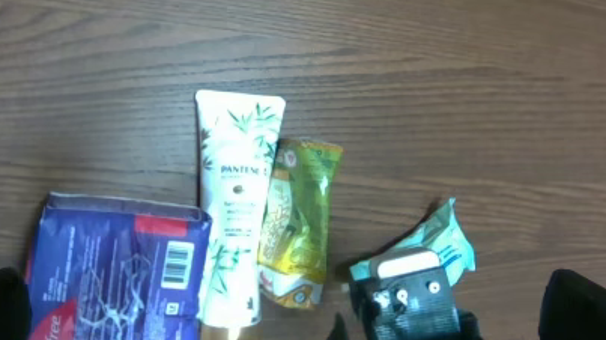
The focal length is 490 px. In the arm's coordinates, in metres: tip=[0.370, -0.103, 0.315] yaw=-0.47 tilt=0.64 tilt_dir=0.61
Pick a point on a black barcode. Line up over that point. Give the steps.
Black barcode: pixel (179, 251)
Where the gripper would land: (148, 203)
Error right in the picture ~ 0.022 m
Error up in the picture ~ -0.034 m
Picture right, in the arm's axes = (cos(yaw), sin(yaw)) = (cos(-0.47), sin(-0.47)) = (0.892, -0.453)
Picture up, in the arm's axes = (-sin(yaw), cos(yaw)) = (0.453, 0.892)
Move = error right * picture right + error up * picture up = 0.022 * (0.892, -0.453) + (-0.034) * (0.453, 0.892) = (0.004, -0.040) m
New position = tip + move = (0.370, -0.103) + (0.004, -0.040) = (0.374, -0.143) m
Length of the move = sqrt(0.004**2 + (-0.040)**2) = 0.040 m
Lined up before the move (within 0.02 m)? 0.040 >= 0.02, so no
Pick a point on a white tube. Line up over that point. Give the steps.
White tube: pixel (239, 116)
Where the gripper would land: (148, 203)
Error right in the picture ~ 0.074 m
Error up in the picture ~ 0.071 m
Picture right, in the arm's axes = (cos(yaw), sin(yaw)) = (cos(-0.47), sin(-0.47)) = (0.892, -0.453)
Picture up, in the arm's axes = (-sin(yaw), cos(yaw)) = (0.453, 0.892)
Move = error right * picture right + error up * picture up = 0.074 * (0.892, -0.453) + 0.071 * (0.453, 0.892) = (0.098, 0.030) m
New position = tip + move = (0.370, -0.103) + (0.098, 0.030) = (0.468, -0.073) m
Length of the move = sqrt(0.098**2 + 0.030**2) = 0.102 m
Lined up before the move (within 0.02 m)? 0.102 >= 0.02, so no
